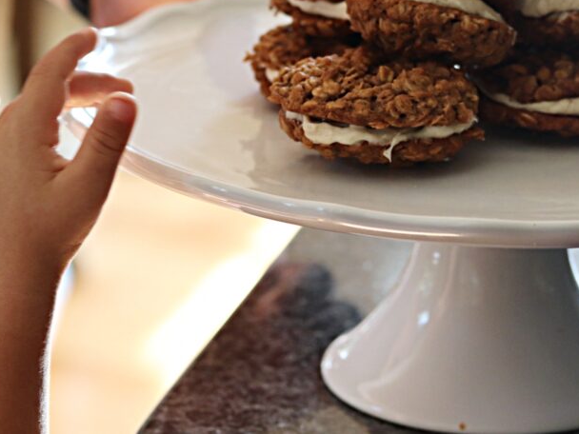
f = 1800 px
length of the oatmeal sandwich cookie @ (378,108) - 7.3 centimetres
